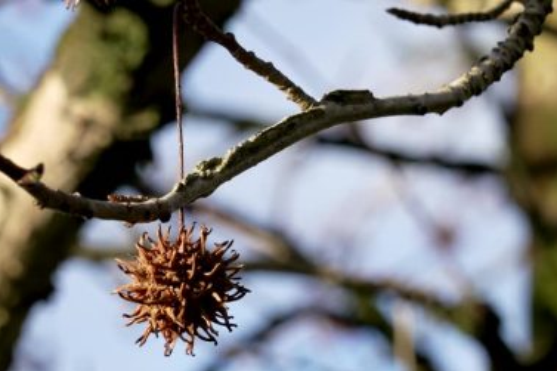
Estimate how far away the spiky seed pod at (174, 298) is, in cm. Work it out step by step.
Opposite edges: (115, 292), (249, 291)
Physical span ≈ 3.7 cm
Span in pixels = √((249 − 115)² + (292 − 291)²) = 134 px
Focal length ≈ 3180 px
Depth = focal length × physical span / span in pixels = 3180 × 3.7 / 134 = 87.8 cm
